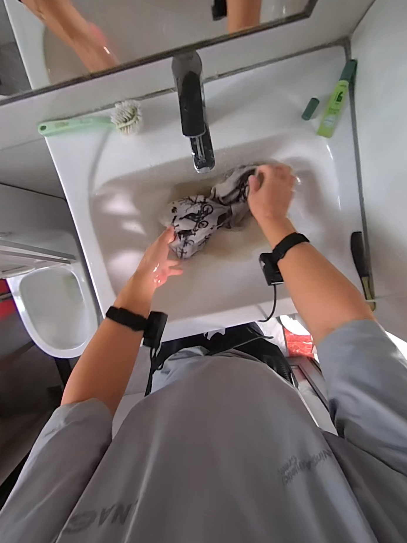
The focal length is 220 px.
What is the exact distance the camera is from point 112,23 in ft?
1.40

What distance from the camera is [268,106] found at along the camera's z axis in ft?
1.39

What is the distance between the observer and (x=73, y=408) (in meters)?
0.29

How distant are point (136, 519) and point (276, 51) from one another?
66.7 cm

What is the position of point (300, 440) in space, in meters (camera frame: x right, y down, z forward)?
(0.091, 0.158, 0.203)

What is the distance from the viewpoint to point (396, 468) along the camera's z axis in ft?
0.54

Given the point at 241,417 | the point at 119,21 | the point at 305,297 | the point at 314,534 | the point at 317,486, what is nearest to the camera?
the point at 314,534

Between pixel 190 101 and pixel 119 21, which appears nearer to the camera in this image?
pixel 190 101

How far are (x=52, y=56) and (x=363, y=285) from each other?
78.9cm

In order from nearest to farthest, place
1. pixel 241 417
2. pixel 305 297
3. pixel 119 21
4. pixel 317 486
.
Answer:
pixel 317 486
pixel 241 417
pixel 305 297
pixel 119 21

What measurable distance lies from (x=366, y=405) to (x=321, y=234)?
384 millimetres

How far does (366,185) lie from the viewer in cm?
43.3

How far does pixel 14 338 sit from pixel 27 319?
0.39m

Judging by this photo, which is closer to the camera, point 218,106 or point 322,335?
point 322,335

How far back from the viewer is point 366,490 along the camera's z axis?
156mm

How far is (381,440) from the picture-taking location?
0.18 metres

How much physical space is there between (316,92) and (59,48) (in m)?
0.50

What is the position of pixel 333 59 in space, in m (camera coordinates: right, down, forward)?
(0.232, -0.377, 0.387)

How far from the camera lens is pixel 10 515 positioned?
0.20 meters

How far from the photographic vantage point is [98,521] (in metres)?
0.18

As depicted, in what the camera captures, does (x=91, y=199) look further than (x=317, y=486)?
Yes

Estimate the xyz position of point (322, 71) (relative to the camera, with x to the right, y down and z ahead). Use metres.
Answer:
(0.216, -0.362, 0.394)

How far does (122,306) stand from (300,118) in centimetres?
48.7
